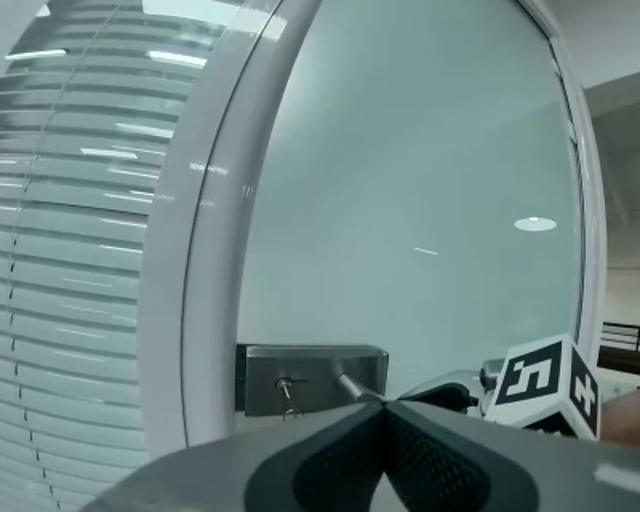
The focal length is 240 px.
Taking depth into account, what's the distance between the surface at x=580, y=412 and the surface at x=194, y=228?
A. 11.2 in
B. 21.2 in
A.
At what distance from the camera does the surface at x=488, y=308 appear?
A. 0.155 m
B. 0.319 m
B.
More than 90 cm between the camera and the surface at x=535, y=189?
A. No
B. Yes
A.
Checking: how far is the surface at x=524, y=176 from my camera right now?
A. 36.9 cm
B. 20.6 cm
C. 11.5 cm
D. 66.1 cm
A.
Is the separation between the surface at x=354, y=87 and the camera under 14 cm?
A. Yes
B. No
B.
